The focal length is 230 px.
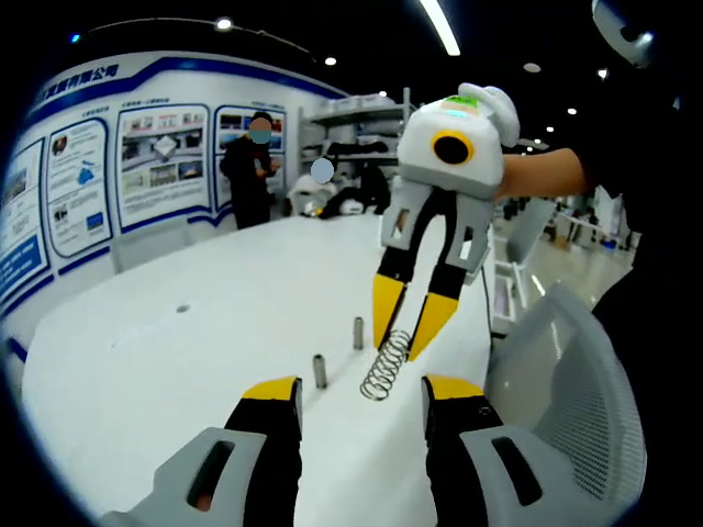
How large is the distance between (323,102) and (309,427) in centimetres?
363.0

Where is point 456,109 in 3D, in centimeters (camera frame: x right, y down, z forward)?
(6.0, -9.7, 10.8)

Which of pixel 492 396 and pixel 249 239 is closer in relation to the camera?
pixel 492 396

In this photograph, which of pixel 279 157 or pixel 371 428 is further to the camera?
pixel 279 157

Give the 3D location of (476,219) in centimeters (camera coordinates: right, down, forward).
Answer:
(8.5, -3.6, 14.9)

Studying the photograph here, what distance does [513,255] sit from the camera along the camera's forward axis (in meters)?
1.05

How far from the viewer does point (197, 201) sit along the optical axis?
5.812 feet

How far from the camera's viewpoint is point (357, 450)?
0.20m

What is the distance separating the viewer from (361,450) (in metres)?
0.20

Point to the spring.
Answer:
(385, 366)

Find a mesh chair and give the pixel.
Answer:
(571, 407)

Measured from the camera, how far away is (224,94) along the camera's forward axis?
1.56 meters

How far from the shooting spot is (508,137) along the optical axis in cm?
11.6

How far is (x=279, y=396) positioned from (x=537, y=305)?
1.204ft

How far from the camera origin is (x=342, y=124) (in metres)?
2.84

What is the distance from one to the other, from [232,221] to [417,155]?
2.51 metres

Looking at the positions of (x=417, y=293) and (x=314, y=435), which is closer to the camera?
(x=314, y=435)

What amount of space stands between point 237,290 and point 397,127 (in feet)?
9.45

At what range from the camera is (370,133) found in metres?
2.91
